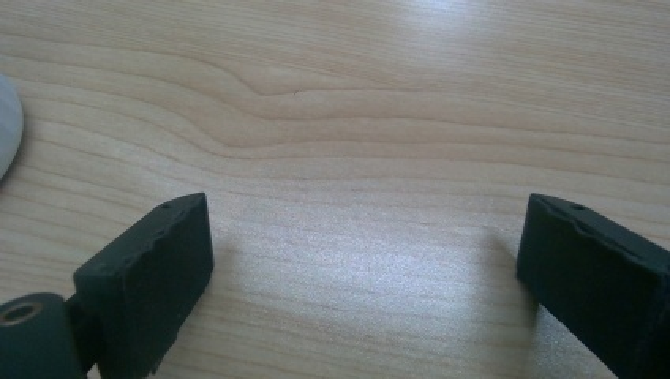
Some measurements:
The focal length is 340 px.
how far away is the point at (x=640, y=199) from the camera in this shot
1: 386 millimeters
2: 111 millimeters
3: 207 millimeters
2: 111 millimeters
how far away is the point at (x=236, y=38) from the camera in this shot
1: 144 millimeters
2: 81 millimeters
1: 144 millimeters
how far away is the point at (x=470, y=123) from the camera in this shot
1: 124 millimeters
2: 229 millimeters
3: 37 millimeters
4: 67 millimeters
1: 124 millimeters
how far away is the point at (x=87, y=135) from the camera in this shot
1: 415 millimeters
2: 122 millimeters
3: 66 millimeters
4: 225 millimeters
2: 122 millimeters
how far away is the point at (x=432, y=354) from the camera in this shot
1: 543 millimeters
2: 91 millimeters
3: 299 millimeters
4: 164 millimeters
2: 91 millimeters
how far away is the point at (x=493, y=332) from the camera in this shot
1: 44 millimeters
2: 10 millimeters
3: 21 millimeters
4: 93 millimeters
4: 93 millimeters
What's the distance to the point at (x=247, y=321) from the camera position?
1: 148 millimeters
2: 94 millimeters
2: 94 millimeters
